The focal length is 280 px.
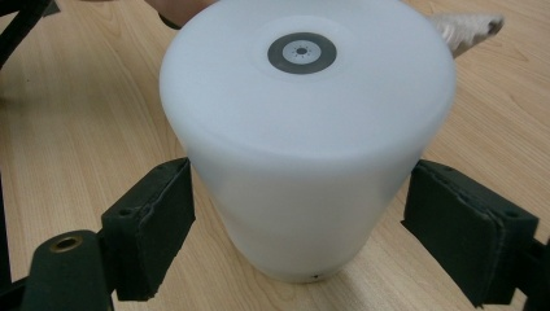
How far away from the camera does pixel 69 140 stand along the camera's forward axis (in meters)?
0.23

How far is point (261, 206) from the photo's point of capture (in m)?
0.07

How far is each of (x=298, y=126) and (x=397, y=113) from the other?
23 millimetres

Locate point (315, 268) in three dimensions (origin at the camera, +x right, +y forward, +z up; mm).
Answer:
(20, 132, -53)

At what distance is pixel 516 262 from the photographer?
64mm

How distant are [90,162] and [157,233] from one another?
18.0 cm

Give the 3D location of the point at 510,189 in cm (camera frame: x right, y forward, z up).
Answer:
(15.1, 17.8, -2.1)

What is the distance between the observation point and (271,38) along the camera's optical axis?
0.08m

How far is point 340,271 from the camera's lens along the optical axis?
15.8 centimetres

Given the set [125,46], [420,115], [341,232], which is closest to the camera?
[420,115]

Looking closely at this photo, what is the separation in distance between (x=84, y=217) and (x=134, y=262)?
15.5 centimetres

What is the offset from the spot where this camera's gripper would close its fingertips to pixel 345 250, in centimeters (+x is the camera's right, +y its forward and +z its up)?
(2.0, 0.3, -3.0)

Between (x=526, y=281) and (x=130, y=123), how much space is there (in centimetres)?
25.0

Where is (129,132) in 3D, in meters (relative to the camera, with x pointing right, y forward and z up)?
(-0.117, 0.226, 0.019)

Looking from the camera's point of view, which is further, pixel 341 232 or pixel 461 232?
pixel 341 232

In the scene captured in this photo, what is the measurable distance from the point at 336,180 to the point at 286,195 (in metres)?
0.01

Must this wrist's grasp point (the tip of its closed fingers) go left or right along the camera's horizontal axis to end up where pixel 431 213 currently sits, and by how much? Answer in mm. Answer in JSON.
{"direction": "right", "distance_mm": 37}

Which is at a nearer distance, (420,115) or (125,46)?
(420,115)

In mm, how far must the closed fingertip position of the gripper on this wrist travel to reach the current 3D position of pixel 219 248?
85

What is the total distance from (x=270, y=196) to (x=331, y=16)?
5.4 cm

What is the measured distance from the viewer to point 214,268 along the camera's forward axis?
16.3 centimetres

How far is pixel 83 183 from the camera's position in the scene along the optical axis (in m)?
0.20

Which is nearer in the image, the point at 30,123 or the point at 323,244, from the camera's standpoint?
the point at 323,244

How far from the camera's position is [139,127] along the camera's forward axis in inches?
9.01

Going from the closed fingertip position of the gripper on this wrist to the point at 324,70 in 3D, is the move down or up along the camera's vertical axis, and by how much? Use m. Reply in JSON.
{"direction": "up", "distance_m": 0.030}

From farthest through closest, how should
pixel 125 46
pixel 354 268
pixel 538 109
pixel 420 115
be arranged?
pixel 125 46
pixel 538 109
pixel 354 268
pixel 420 115

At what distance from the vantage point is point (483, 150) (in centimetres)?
19.5
